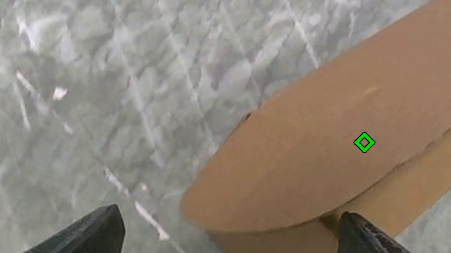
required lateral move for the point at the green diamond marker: right
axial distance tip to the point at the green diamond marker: 16mm
